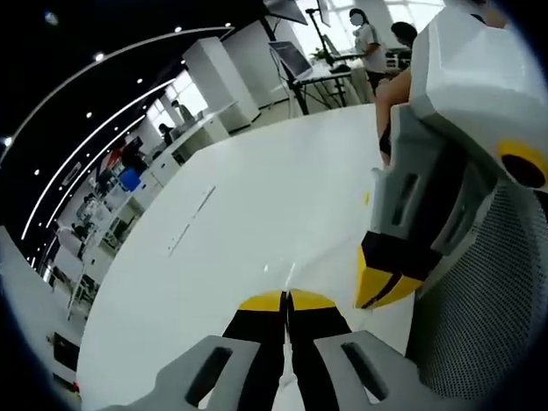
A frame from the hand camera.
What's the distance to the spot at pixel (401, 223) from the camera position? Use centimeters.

8 cm

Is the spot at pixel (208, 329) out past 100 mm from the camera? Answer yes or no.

yes

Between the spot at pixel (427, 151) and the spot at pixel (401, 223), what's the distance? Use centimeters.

4 cm

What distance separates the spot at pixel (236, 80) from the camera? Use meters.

3.78 m

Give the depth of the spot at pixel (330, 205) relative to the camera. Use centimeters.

35 cm

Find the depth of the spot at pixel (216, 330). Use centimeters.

26 cm

